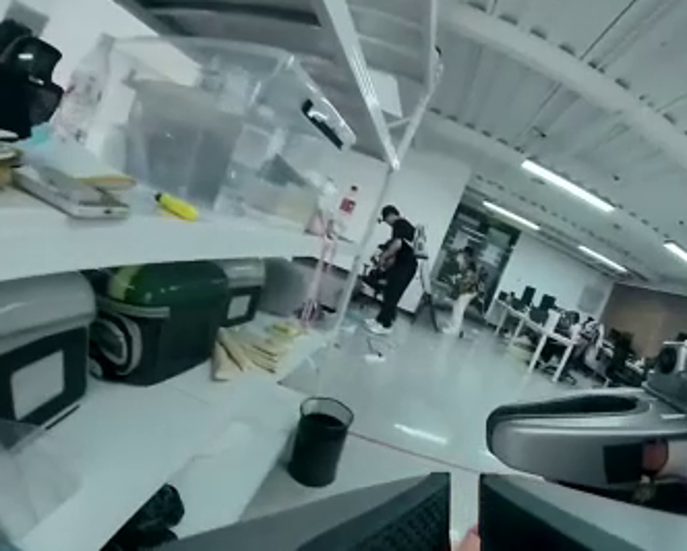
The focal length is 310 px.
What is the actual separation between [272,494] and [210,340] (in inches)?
30.29

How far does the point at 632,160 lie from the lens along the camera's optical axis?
2150 millimetres

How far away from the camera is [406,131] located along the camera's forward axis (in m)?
1.474

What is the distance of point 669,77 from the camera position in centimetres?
115.8

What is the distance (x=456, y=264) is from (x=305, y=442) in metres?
4.109

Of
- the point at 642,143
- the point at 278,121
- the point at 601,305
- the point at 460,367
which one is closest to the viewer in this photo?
the point at 278,121

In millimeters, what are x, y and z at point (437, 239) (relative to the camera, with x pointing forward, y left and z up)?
(4796, -1440, 601)

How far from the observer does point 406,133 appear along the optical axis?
1.475m

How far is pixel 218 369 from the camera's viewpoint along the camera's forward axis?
833 millimetres

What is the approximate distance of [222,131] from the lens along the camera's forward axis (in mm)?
587

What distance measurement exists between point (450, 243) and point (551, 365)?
103.41 inches

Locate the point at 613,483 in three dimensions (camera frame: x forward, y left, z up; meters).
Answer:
(0.087, -0.120, -0.099)

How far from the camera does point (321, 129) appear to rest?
68.6cm

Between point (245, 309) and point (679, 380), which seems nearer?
point (679, 380)

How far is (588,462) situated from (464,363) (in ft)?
12.354

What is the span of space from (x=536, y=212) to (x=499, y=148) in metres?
1.375

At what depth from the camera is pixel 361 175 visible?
199.54 inches

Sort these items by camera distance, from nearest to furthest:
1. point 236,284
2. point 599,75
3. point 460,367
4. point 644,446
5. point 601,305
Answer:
point 644,446
point 236,284
point 599,75
point 460,367
point 601,305

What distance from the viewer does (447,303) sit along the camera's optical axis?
481.8 cm

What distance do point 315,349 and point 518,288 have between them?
4250 mm

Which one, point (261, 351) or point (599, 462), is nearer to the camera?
point (599, 462)

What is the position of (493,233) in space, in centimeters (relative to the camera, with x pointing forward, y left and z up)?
(452.7, -229.0, 73.7)

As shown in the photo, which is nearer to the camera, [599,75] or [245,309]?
[245,309]
